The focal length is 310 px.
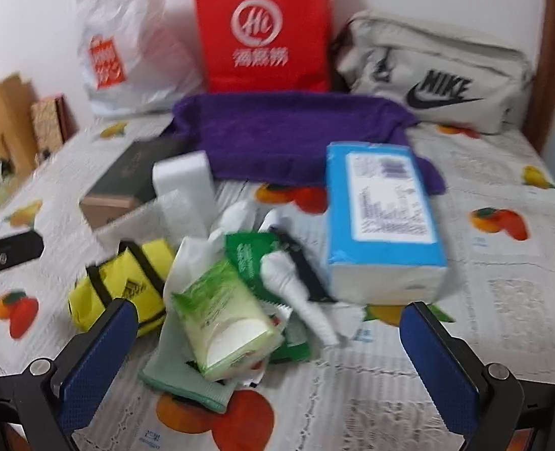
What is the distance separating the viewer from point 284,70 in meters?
0.489

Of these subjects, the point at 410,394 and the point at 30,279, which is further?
the point at 30,279

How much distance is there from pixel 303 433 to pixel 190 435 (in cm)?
7.6

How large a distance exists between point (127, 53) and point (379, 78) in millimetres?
431

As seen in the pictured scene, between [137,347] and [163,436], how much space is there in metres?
0.078

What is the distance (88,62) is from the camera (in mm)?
466

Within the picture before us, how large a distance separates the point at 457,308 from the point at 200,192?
24.5 centimetres

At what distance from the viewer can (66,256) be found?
11.43 inches

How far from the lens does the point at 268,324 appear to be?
7.25 inches

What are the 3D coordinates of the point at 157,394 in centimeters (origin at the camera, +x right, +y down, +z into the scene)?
(-8.7, 12.5, 19.3)

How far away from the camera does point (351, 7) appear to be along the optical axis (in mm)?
487

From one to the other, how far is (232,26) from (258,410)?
0.540 m

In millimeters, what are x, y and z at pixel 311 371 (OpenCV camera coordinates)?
(24, 104, 205)

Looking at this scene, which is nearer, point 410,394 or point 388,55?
point 410,394

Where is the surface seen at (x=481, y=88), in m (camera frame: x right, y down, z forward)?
(0.345, -0.224, 0.401)

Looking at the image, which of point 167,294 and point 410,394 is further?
point 167,294

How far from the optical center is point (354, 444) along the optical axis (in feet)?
0.532

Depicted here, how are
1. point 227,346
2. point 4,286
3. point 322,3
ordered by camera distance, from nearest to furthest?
point 227,346 < point 4,286 < point 322,3

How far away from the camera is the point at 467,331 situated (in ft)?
0.692

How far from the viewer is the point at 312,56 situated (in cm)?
46.3

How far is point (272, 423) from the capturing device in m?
0.178

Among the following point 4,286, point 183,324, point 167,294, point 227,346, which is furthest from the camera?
point 4,286
